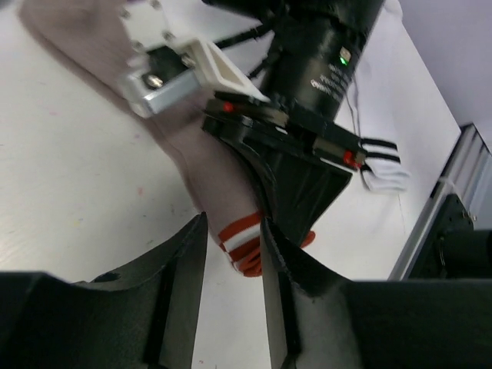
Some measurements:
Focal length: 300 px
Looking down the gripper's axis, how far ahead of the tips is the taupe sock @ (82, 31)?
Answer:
5.5 inches
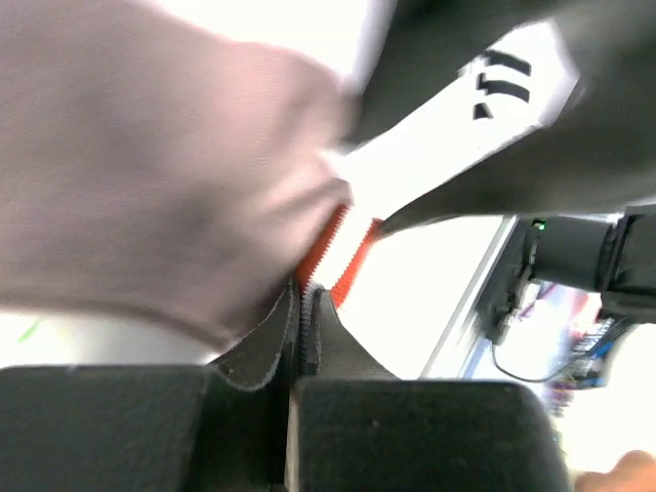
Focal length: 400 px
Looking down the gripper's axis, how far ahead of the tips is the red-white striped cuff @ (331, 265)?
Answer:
0.4 inches
